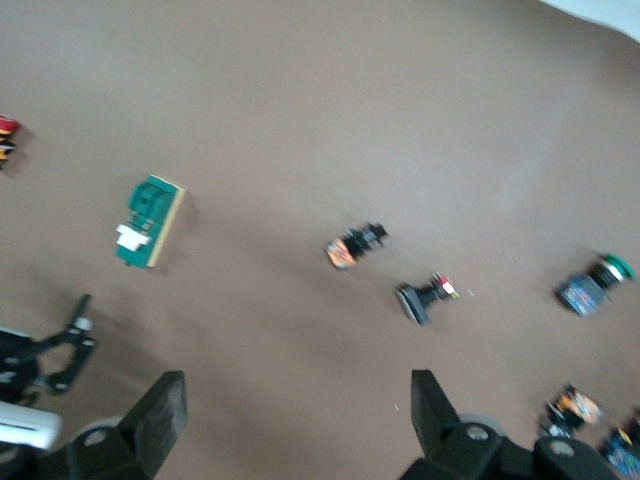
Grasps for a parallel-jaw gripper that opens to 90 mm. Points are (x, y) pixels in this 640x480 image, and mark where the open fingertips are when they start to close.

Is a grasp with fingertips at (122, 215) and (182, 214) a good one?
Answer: Yes

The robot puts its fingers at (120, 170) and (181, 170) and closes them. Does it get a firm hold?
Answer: No

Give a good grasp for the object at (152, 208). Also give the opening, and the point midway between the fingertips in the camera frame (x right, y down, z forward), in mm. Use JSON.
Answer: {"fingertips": [[127, 214], [168, 233]], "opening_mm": 65, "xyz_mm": [-239, -24, 526]}

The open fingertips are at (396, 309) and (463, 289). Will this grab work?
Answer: Yes

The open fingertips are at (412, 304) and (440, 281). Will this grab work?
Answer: No

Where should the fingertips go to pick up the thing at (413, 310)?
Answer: [[402, 311], [450, 273]]

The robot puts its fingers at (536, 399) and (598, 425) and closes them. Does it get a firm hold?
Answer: Yes

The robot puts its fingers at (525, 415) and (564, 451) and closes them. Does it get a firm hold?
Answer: No

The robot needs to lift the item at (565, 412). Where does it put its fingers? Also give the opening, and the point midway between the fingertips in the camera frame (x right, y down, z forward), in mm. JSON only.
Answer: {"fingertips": [[551, 378], [583, 438]], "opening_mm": 87, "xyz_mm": [312, 213, 489]}

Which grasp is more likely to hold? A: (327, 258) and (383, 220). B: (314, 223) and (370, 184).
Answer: A

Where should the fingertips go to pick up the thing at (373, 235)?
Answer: [[345, 223], [368, 259]]

